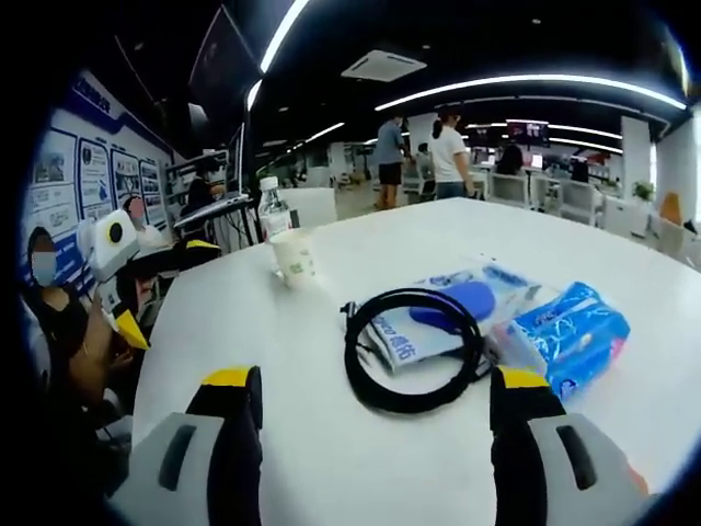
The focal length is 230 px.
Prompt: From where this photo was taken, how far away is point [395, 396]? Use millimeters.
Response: 166 millimeters.

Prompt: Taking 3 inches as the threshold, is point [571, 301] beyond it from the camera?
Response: Yep.

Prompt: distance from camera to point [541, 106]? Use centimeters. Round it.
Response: 281 centimeters.

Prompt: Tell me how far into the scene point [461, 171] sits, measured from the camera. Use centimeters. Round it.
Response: 201 centimeters.

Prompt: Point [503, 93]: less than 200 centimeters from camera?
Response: Nope.

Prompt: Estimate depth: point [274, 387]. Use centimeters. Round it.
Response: 19 centimeters.

